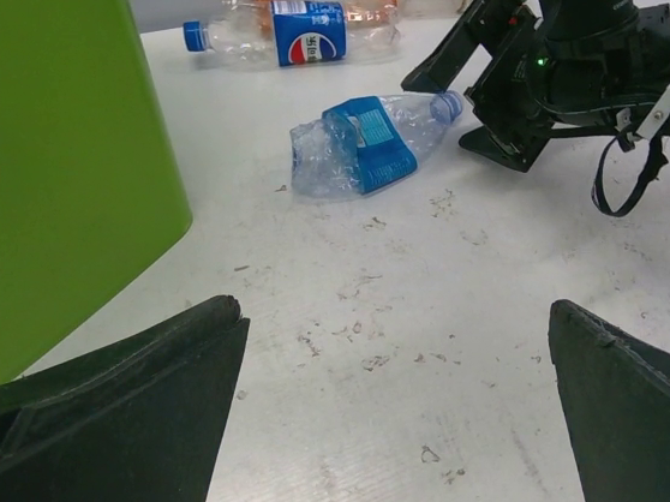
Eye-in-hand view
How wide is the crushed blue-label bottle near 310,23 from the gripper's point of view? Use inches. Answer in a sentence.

The estimated width of the crushed blue-label bottle near 310,23 is 3.0 inches.

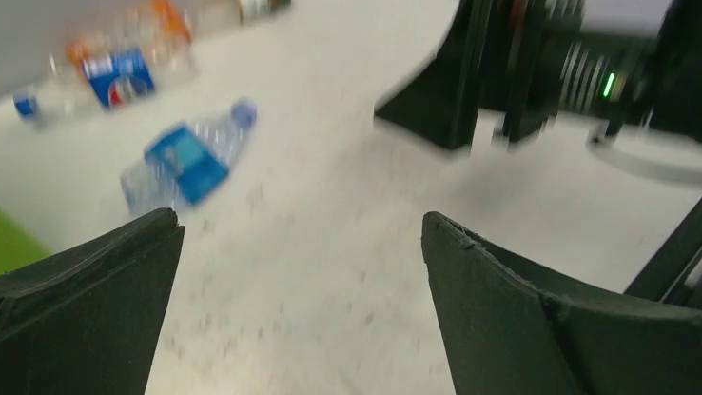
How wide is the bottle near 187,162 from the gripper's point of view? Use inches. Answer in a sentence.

The estimated width of the bottle near 187,162 is 3.6 inches.

